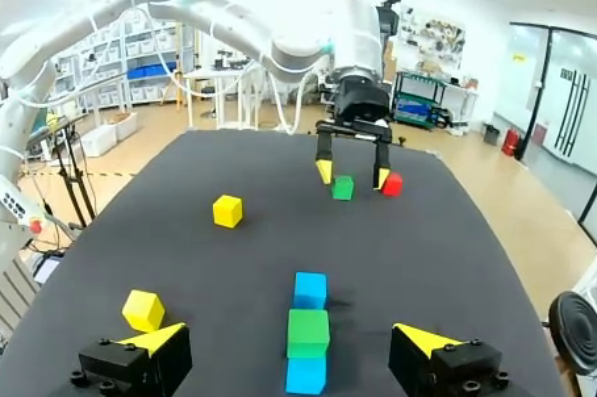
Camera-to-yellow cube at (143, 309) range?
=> Around 0.224 metres.
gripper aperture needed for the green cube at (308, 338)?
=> Somewhere near 0.030 metres.
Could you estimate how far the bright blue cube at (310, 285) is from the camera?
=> Somewhere near 0.268 metres.
